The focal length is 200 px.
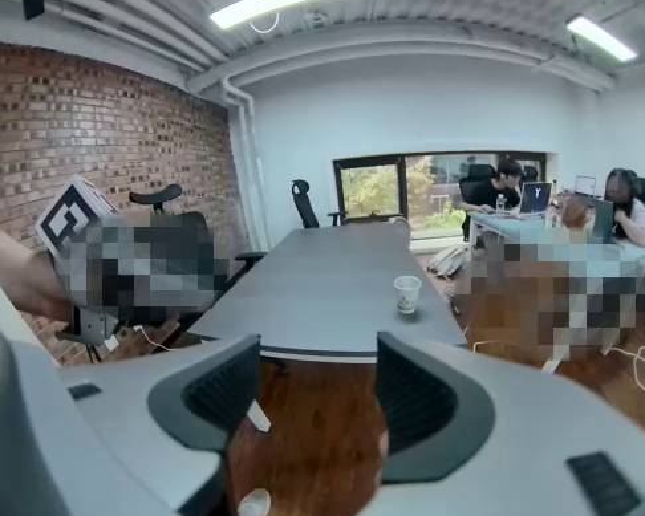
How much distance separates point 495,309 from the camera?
1.340 m

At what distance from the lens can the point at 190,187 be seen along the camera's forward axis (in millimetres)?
1676

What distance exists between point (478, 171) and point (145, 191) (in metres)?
3.104

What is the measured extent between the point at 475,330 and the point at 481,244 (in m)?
0.812

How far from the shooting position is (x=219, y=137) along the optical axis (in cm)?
204.0

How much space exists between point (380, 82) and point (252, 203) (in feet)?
7.082

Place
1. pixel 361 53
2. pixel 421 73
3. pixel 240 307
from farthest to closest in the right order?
1. pixel 421 73
2. pixel 361 53
3. pixel 240 307

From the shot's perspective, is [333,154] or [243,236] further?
[243,236]

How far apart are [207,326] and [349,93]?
102.97 inches

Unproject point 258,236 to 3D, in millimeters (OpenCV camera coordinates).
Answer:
(-841, -268, 2531)

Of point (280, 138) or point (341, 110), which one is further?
point (280, 138)

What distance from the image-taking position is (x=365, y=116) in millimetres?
1991

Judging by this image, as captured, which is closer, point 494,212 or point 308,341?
point 308,341

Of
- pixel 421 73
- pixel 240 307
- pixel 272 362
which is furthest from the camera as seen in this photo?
pixel 421 73

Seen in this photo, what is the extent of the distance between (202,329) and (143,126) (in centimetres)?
172.9

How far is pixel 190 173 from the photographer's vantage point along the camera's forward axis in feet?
5.436

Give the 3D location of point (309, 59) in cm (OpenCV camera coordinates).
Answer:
(-12.2, -197.7, 143.9)

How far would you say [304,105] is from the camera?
6.558ft

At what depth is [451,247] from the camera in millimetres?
2069

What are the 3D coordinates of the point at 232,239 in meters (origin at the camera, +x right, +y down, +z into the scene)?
(-1.131, -0.219, 2.395)

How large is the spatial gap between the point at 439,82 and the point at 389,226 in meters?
2.141

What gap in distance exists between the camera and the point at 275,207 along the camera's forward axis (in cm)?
253.2

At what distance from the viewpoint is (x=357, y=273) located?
800 mm
